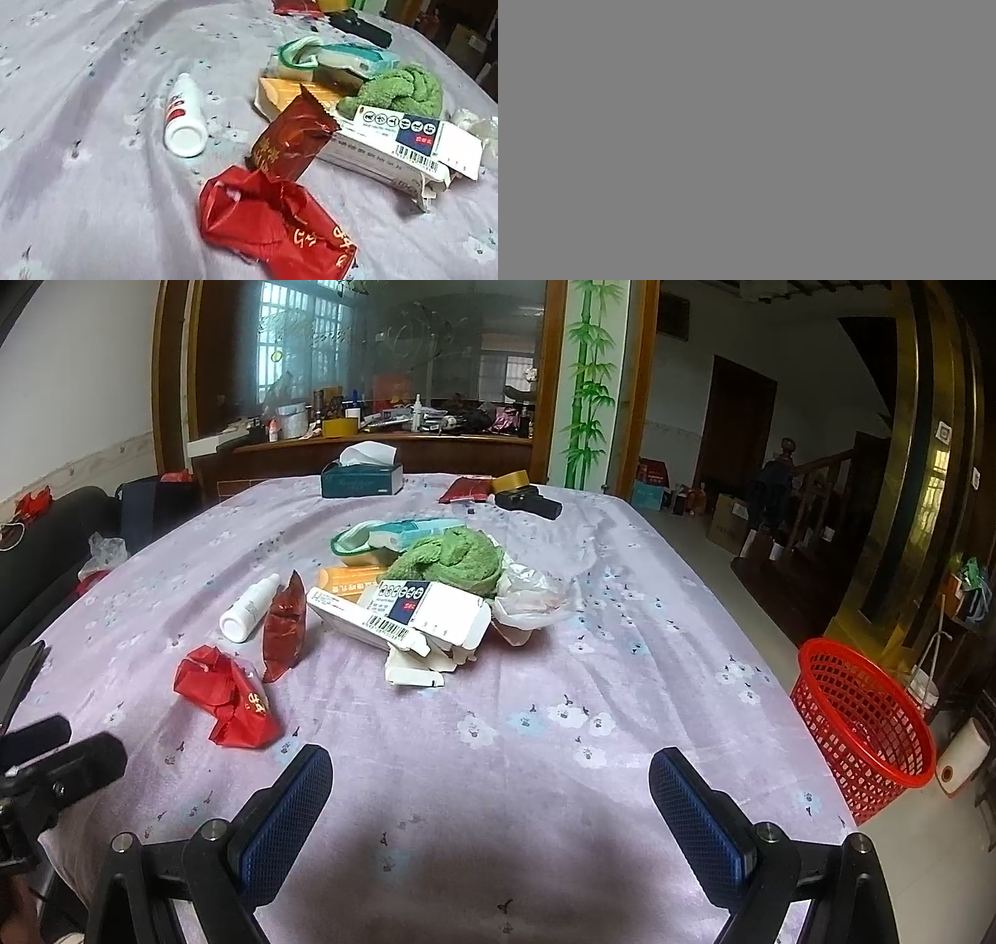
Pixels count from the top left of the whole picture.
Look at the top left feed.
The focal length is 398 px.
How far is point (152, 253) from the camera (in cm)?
20.4
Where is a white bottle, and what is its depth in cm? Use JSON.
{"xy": [186, 116], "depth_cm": 26.3}
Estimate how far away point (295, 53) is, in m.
0.34
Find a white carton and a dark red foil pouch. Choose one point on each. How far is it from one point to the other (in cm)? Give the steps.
White carton: pixel (401, 145), depth: about 26.8 cm
Dark red foil pouch: pixel (293, 145), depth: about 24.6 cm
Offset in the image plane: about 8.0 cm
Depth offset = 26.8 - 24.6 = 2.2 cm
Straight-line distance = sqrt(offset in the image plane^2 + depth offset^2) = sqrt(8.0^2 + 2.2^2) = 8.3 cm
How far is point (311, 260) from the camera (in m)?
0.21
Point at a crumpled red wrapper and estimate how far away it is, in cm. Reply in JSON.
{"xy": [276, 227], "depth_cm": 21.1}
